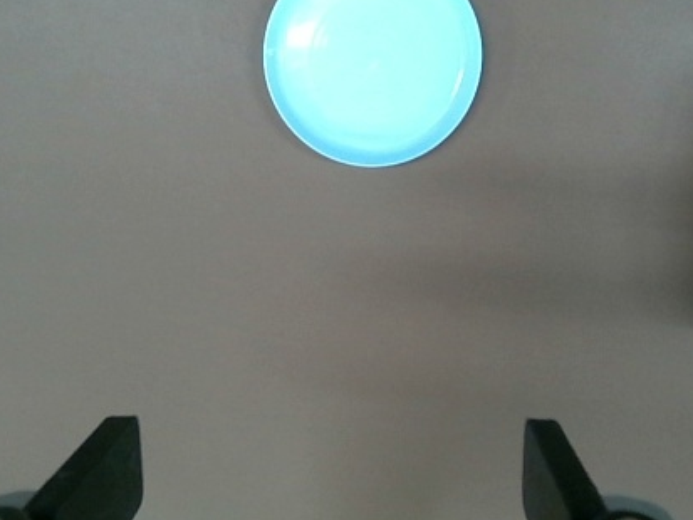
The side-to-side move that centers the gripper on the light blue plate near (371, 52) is 0.9 centimetres to the right.
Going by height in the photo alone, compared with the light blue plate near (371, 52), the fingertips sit lower.
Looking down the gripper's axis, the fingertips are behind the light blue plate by 41.3 centimetres.
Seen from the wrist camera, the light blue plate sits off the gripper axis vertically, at 16.2 centimetres up.
